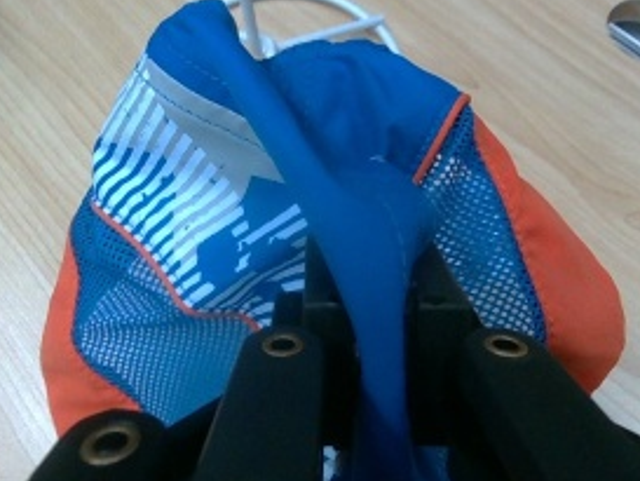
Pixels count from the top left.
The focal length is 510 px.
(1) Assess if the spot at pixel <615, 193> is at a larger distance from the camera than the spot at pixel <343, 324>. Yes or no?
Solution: yes
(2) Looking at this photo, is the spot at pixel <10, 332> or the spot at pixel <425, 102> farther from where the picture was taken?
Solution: the spot at pixel <10, 332>
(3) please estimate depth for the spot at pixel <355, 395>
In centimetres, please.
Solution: around 8.2cm
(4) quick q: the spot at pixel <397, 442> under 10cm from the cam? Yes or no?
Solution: yes
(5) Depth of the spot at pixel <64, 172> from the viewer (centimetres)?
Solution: around 26.2cm
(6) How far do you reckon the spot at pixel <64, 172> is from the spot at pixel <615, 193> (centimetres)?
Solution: around 27.9cm
